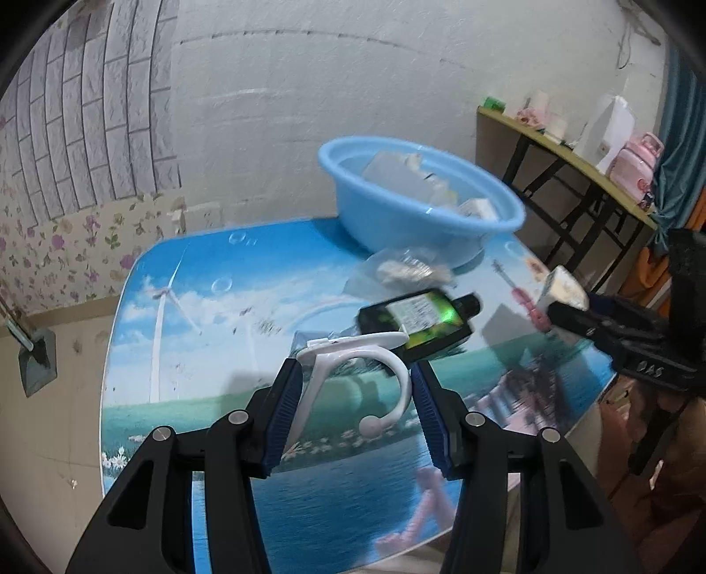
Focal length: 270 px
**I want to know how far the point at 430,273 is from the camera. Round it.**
roughly 25 centimeters

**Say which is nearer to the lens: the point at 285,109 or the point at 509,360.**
the point at 509,360

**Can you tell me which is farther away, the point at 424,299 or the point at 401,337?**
the point at 424,299

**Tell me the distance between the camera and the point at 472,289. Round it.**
roughly 29 centimeters

